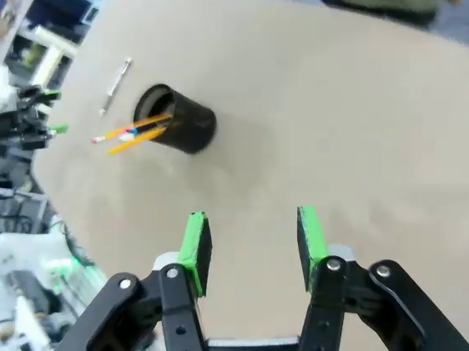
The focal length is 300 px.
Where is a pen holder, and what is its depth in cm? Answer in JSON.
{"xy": [190, 131], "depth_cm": 41.3}
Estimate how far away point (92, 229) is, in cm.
55.7
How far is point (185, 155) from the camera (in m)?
0.473
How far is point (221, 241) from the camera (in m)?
0.415
